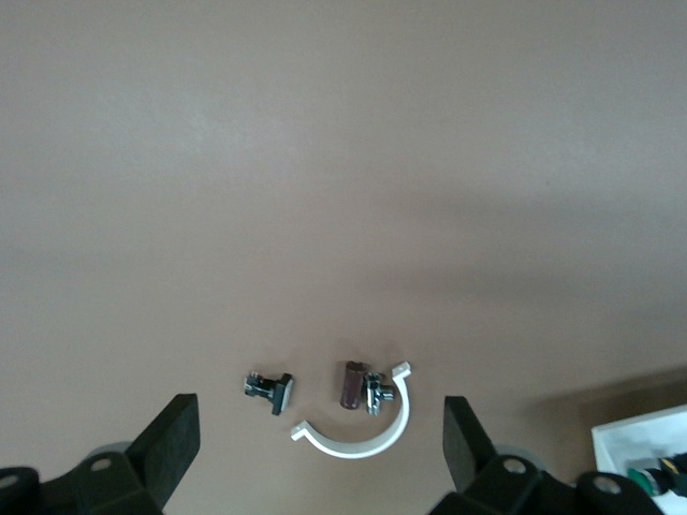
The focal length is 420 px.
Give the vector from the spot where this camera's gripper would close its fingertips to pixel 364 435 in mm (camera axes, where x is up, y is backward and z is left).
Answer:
(-196, -455, -36)

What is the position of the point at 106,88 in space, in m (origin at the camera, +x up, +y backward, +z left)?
(0.214, -0.508, 0.296)

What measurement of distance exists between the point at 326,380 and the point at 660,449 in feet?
1.45

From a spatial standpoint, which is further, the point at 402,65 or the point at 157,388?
the point at 157,388

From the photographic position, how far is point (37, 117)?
20.30 inches

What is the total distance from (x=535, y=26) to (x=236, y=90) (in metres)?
0.37

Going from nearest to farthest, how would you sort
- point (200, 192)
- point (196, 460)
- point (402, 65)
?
point (402, 65), point (200, 192), point (196, 460)

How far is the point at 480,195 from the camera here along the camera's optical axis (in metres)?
0.54

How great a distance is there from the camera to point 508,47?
0.50m

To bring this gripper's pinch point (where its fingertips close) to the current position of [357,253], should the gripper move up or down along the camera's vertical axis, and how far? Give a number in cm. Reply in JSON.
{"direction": "up", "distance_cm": 7.3}

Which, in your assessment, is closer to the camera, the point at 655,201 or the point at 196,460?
the point at 655,201

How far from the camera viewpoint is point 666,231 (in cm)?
54.8

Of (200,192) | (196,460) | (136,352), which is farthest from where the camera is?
(196,460)

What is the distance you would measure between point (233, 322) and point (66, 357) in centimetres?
25.1

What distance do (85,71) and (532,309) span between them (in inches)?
25.74

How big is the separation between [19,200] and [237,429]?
43.1 centimetres

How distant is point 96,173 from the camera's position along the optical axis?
532mm

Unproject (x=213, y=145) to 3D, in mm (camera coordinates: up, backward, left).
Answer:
(148, -524, 169)

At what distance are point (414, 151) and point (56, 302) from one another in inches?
20.80

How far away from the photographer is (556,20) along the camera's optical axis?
490 mm

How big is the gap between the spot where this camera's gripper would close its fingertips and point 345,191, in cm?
40.3

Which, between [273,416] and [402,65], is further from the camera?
[273,416]

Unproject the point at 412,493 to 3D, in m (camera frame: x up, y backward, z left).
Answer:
(-0.359, -0.642, -0.102)

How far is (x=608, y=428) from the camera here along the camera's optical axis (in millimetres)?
518

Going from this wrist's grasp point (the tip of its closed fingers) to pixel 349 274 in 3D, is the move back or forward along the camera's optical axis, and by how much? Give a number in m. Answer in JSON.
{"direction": "forward", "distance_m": 0.398}

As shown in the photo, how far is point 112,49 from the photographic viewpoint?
49.8 cm

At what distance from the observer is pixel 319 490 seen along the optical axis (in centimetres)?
64.1
